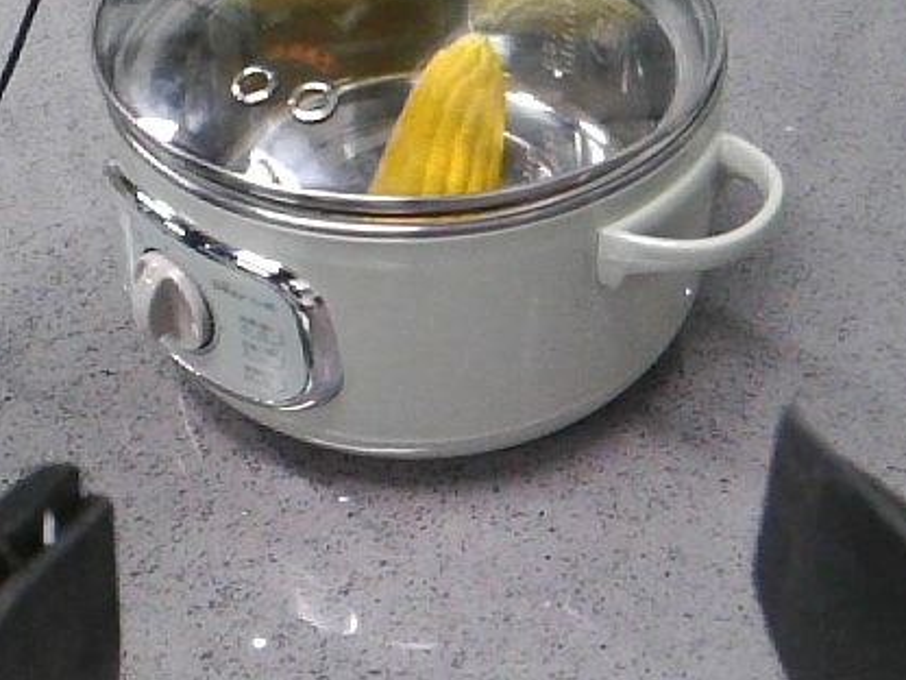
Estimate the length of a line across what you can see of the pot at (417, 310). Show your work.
Real size ≈ 22.5 cm
Edge pixels: (120, 216), (749, 141)
Size in pixels = sqrt((749 - 120)^2 + (216 - 141)^2) = 633 px
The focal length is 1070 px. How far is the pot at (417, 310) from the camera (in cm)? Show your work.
Distance from the camera = focal length * real size / size in pixels = 1070 * 22.5 / 633 = 38.0 cm
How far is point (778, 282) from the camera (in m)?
0.499
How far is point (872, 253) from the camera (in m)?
0.510
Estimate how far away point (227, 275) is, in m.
0.354
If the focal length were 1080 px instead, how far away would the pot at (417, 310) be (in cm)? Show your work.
Distance from the camera = focal length * real size / size in pixels = 1080 * 22.5 / 633 = 38.4 cm
